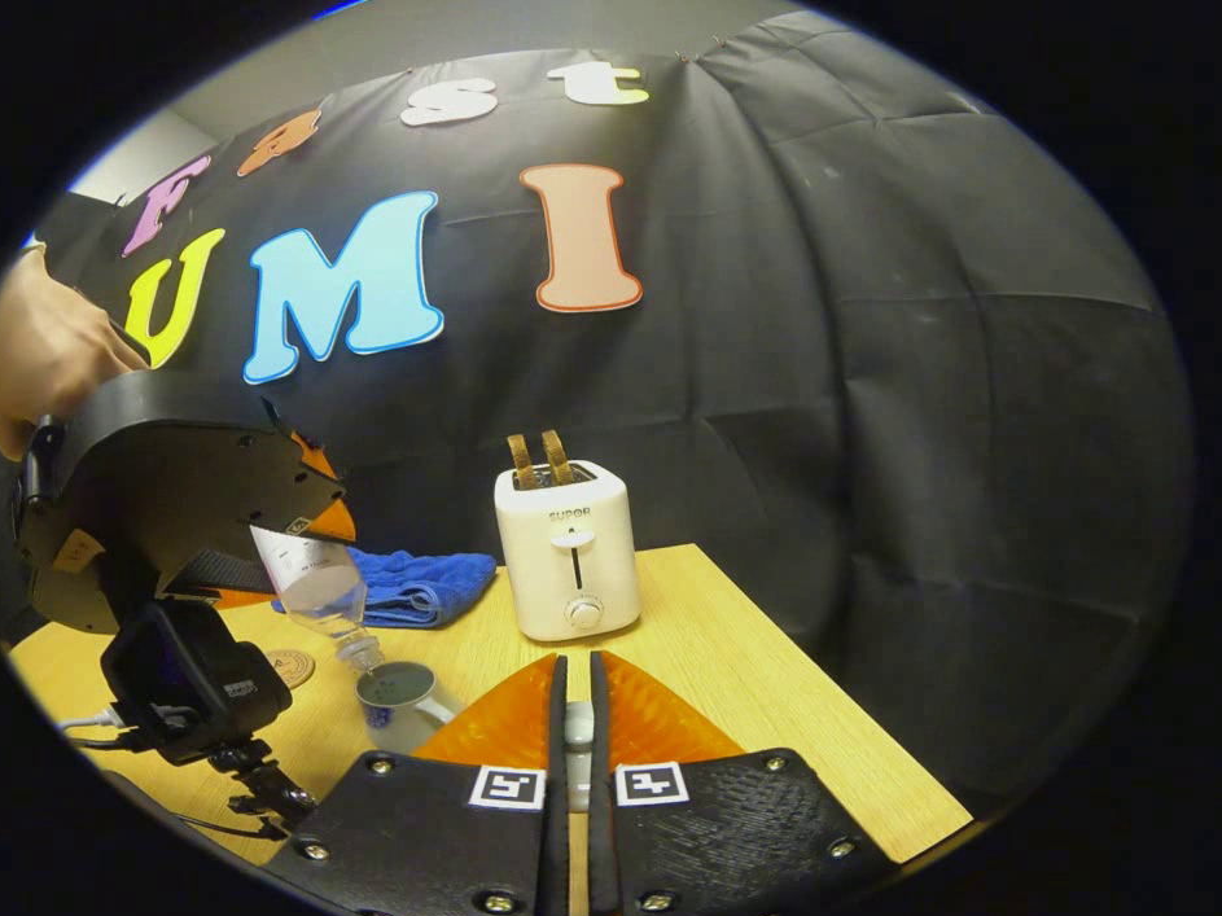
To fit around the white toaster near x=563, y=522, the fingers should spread twelve centimetres.
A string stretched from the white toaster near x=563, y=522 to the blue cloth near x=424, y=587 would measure twenty centimetres.
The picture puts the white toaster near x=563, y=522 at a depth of thirty-five centimetres.
